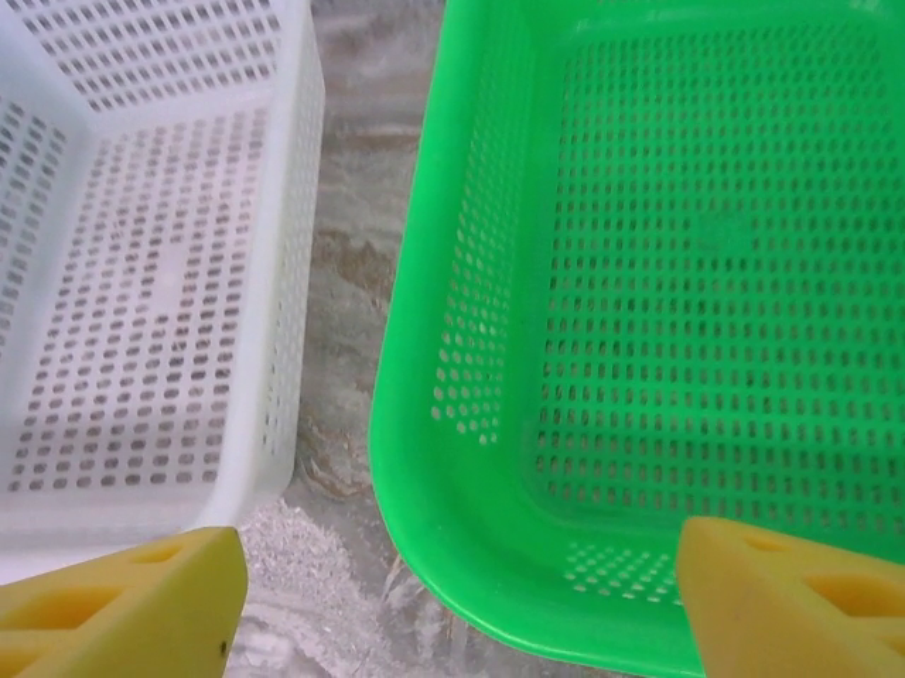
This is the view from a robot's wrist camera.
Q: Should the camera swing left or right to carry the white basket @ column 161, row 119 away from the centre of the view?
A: right
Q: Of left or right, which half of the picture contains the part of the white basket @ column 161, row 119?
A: left
